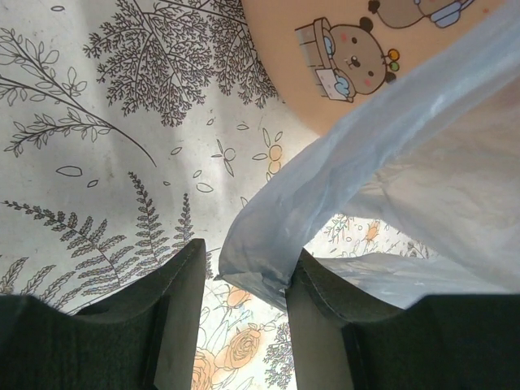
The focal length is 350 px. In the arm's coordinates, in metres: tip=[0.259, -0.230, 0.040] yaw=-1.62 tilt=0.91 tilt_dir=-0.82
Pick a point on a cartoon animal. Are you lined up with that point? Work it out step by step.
Cartoon animal: at (348, 64)
Going straight down, the gripper lands at: (205, 225)
Error right in the picture ~ 0.030 m
Error up in the picture ~ 0.072 m
Picture right, in the arm's axes = (cos(yaw), sin(yaw)) = (cos(-1.62), sin(-1.62)) = (-0.049, -0.999)
Picture up, in the arm's axes = (-sin(yaw), cos(yaw)) = (0.999, -0.049)
Move = error right * picture right + error up * picture up = 0.030 * (-0.049, -0.999) + 0.072 * (0.999, -0.049) = (0.070, -0.033) m
New position = tip + move = (0.259, -0.230) + (0.070, -0.033) = (0.329, -0.263) m
Length of the move = sqrt(0.070**2 + (-0.033)**2) = 0.077 m
Lined up (within 0.02 m)? 0.077 >= 0.02, so no
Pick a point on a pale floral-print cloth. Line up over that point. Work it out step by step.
Pale floral-print cloth: at (101, 126)
Going straight down, the gripper lands at: (205, 225)
Error right in the picture ~ -0.044 m
Error up in the picture ~ 0.049 m
Picture right, in the arm's axes = (cos(yaw), sin(yaw)) = (cos(-1.62), sin(-1.62)) = (-0.049, -0.999)
Picture up, in the arm's axes = (-sin(yaw), cos(yaw)) = (0.999, -0.049)
Move = error right * picture right + error up * picture up = -0.044 * (-0.049, -0.999) + 0.049 * (0.999, -0.049) = (0.051, 0.042) m
New position = tip + move = (0.259, -0.230) + (0.051, 0.042) = (0.310, -0.188) m
Length of the move = sqrt(0.051**2 + 0.042**2) = 0.066 m
Lined up already (within 0.02 m)? 0.066 >= 0.02, so no
